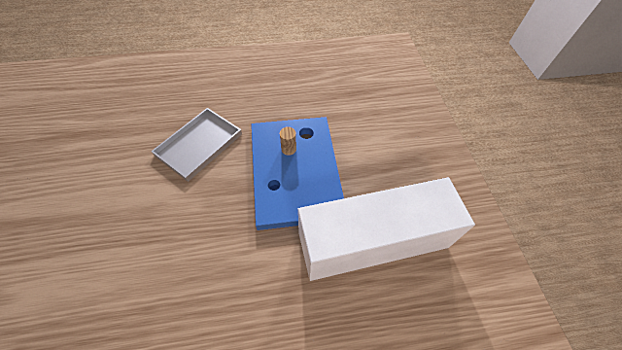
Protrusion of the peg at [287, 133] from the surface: 3.2 cm
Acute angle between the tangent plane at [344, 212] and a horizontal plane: 0 deg
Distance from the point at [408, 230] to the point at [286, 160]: 17.4 cm
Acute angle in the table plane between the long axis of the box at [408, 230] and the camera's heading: 75 deg
